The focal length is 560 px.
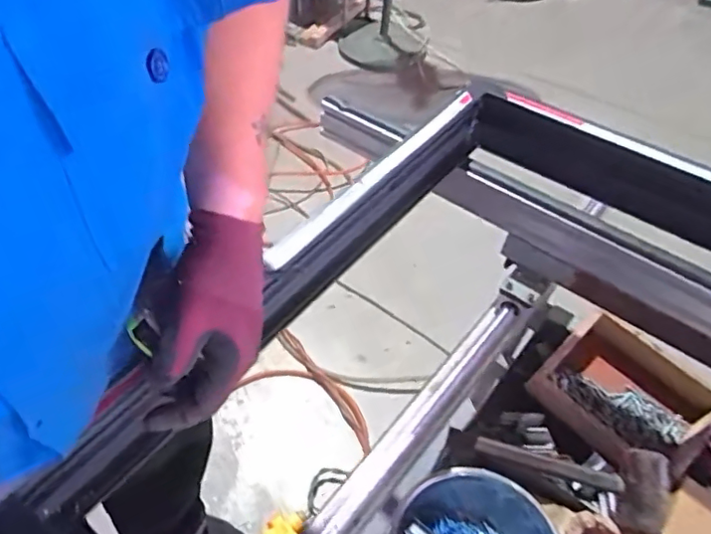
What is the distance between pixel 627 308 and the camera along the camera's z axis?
30.69 inches

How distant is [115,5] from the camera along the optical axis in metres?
0.224

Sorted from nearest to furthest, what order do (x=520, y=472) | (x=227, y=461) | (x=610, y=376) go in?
(x=520, y=472) → (x=610, y=376) → (x=227, y=461)

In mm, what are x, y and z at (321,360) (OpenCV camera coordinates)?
(-114, 299, 1764)

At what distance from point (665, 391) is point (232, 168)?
814 mm

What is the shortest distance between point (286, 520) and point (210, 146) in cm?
111.7

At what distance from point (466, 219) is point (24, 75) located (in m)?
1.586

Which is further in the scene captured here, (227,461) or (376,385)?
(376,385)

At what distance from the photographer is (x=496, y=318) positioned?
33.25 inches

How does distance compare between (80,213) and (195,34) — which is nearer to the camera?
(80,213)

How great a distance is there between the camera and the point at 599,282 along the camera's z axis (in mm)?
788

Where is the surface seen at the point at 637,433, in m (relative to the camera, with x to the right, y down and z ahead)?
(0.408, 0.247, 0.873)

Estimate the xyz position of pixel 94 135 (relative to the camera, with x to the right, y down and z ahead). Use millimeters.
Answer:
(-115, -57, 238)

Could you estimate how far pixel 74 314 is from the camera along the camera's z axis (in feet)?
0.956

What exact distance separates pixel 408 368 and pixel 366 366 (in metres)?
0.131

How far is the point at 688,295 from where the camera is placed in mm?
727

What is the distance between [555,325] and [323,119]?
527mm

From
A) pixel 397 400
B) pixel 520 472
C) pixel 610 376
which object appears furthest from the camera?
pixel 397 400

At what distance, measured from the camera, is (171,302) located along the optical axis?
38.9 centimetres

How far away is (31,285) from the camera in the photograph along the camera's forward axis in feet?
0.844

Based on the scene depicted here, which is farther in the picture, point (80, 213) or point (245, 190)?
point (245, 190)

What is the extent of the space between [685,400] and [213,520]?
981 mm

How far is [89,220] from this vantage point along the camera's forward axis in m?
0.264
